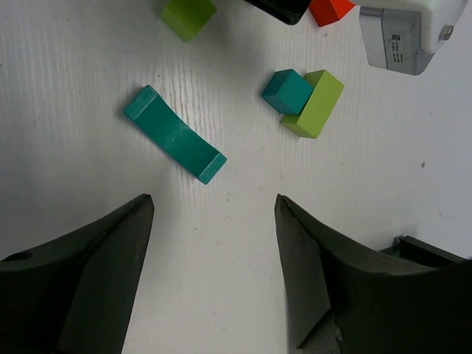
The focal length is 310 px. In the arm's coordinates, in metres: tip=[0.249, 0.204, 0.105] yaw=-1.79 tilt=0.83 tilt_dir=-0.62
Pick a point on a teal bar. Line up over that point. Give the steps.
Teal bar: pixel (149, 112)
Where the gripper would land: (169, 174)
Error right in the image ≈ -0.018 m
Error up in the image ≈ 0.045 m
Image right, in the arm's axes = (cos(yaw), sin(yaw)) = (cos(-1.79), sin(-1.79)) = (-0.217, -0.976)
Image up, in the arm's axes = (-sin(yaw), cos(yaw)) = (0.976, -0.217)
Move = error right × image right + error up × image up = -0.018 × (-0.217, -0.976) + 0.045 × (0.976, -0.217) = (0.048, 0.008) m
Target = tip + move = (0.249, 0.204) + (0.048, 0.008) = (0.297, 0.212) m
Length of the move = √(0.048² + 0.008²) = 0.049 m
Lined up already (within 0.02 m)? 0.049 ≥ 0.02, so no
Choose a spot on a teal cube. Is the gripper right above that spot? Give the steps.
Teal cube: pixel (287, 92)
Where the gripper would land: (169, 174)
Error right in the image ≈ 0.085 m
Error up in the image ≈ 0.062 m
Image right, in the arm's axes = (cos(yaw), sin(yaw)) = (cos(-1.79), sin(-1.79)) = (-0.217, -0.976)
Image up, in the arm's axes = (-sin(yaw), cos(yaw)) = (0.976, -0.217)
Move = error right × image right + error up × image up = 0.085 × (-0.217, -0.976) + 0.062 × (0.976, -0.217) = (0.042, -0.096) m
Target = tip + move = (0.249, 0.204) + (0.042, -0.096) = (0.291, 0.108) m
Length of the move = √(0.042² + (-0.096)²) = 0.105 m
Lined up (within 0.02 m)? 0.105 ≥ 0.02, so no
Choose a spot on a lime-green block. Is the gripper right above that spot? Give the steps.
Lime-green block: pixel (307, 124)
Where the gripper would land: (169, 174)
Error right in the image ≈ 0.104 m
Error up in the image ≈ 0.038 m
Image right, in the arm's axes = (cos(yaw), sin(yaw)) = (cos(-1.79), sin(-1.79)) = (-0.217, -0.976)
Image up, in the arm's axes = (-sin(yaw), cos(yaw)) = (0.976, -0.217)
Move = error right × image right + error up × image up = 0.104 × (-0.217, -0.976) + 0.038 × (0.976, -0.217) = (0.015, -0.110) m
Target = tip + move = (0.249, 0.204) + (0.015, -0.110) = (0.264, 0.094) m
Length of the move = √(0.015² + (-0.110)²) = 0.111 m
Lined up (within 0.02 m)? 0.111 ≥ 0.02, so no
